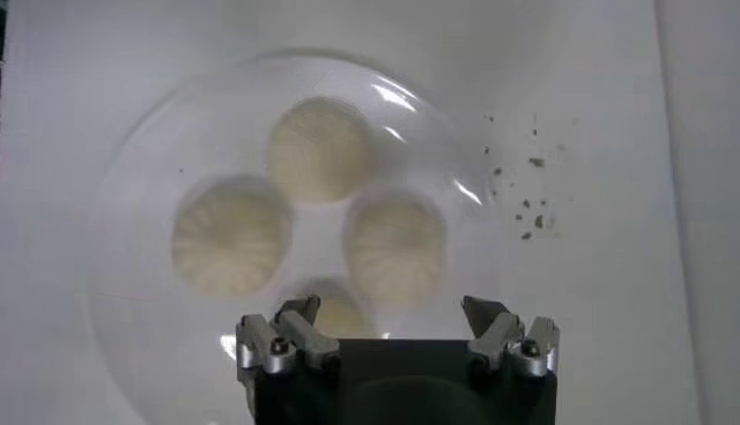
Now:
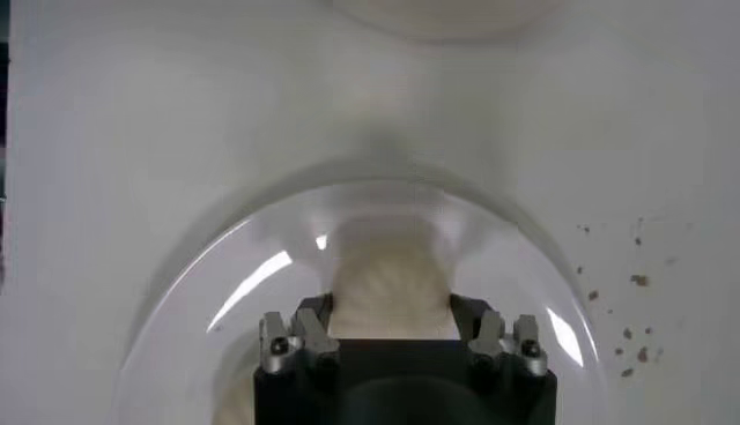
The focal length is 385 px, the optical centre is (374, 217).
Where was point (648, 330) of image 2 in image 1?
[543, 202]
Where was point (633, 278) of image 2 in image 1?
[530, 160]
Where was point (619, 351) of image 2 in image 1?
[518, 217]
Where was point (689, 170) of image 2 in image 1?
[576, 75]
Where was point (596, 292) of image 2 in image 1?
[499, 169]
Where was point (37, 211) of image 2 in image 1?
[27, 78]
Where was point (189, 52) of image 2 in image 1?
out of view
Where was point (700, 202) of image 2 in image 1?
[585, 102]
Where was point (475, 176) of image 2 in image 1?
[398, 70]
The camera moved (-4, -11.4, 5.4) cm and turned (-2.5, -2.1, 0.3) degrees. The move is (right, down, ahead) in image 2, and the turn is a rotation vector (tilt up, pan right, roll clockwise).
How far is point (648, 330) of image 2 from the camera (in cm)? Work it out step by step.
Match in image 1: (543, 202)
Lens distortion: small
Corrected for the turn = (543, 202) rotated by (2.5, 2.1, -0.3) degrees = (560, 184)
Shift in y = 184 - 330 = -146 px
Pixels from centre = 184 - 217 = -33 px
Depth = (focal length * move down - pixels from centre * move ahead) / shift = (385 * (-11.4) - (-33) * 5.4) / (-146) = (-4389 - (-178.2)) / (-146) = -4210.8 / (-146) = 28.8 cm
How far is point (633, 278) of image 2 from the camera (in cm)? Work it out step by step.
Match in image 1: (530, 160)
Lens distortion: small
Corrected for the turn = (530, 160) rotated by (2.5, 2.1, -0.3) degrees = (548, 141)
Shift in y = 141 - 278 = -137 px
Pixels from centre = 141 - 217 = -76 px
Depth = (focal length * move down - pixels from centre * move ahead) / shift = (385 * (-11.4) - (-76) * 5.4) / (-137) = (-4389 - (-410.4)) / (-137) = -3978.6 / (-137) = 29.0 cm
